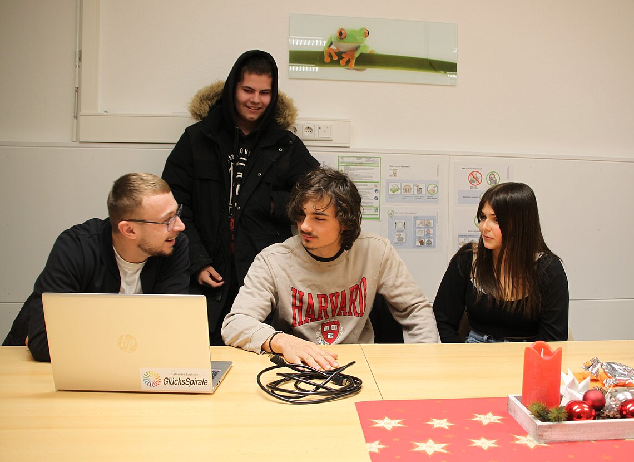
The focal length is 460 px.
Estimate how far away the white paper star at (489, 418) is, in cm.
93.6
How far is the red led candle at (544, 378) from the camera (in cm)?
90.5
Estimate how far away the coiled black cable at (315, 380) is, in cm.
108.8
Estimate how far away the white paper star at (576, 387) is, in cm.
95.0
